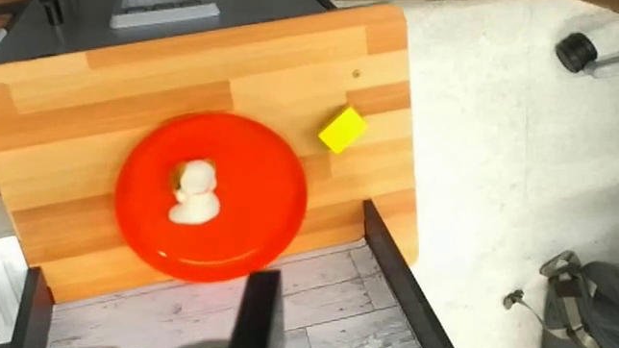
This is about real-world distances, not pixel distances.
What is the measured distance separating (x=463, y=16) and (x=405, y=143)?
22.05 inches

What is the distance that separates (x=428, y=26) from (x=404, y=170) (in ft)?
1.76

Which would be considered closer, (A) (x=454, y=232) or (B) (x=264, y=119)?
(B) (x=264, y=119)

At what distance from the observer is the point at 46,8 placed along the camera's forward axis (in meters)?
0.78

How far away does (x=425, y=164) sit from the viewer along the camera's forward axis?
1300 millimetres

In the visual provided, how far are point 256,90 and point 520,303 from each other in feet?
3.35

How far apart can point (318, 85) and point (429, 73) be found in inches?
23.28

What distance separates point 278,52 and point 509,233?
2.904ft

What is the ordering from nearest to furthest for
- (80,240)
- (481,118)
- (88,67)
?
(88,67) < (80,240) < (481,118)

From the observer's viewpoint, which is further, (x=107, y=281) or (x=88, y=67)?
(x=107, y=281)

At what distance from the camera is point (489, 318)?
1.48 m

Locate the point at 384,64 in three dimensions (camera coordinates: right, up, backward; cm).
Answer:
(7.3, 10.4, -68.0)

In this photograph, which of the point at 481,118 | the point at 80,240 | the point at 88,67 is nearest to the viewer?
the point at 88,67

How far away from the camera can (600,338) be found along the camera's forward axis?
135.6 cm

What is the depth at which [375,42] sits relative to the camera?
669mm

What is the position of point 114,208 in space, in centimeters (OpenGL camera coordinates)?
(-18.7, -3.4, -69.5)

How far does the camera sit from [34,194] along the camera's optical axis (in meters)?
0.67

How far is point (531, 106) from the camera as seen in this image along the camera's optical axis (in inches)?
50.51

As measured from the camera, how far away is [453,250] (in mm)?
1392

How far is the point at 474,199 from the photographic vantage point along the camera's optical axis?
1348 millimetres

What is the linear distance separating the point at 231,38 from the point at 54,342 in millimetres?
334

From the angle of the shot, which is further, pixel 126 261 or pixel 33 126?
pixel 126 261

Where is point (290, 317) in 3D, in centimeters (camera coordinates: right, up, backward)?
(-1.7, -13.4, -65.0)
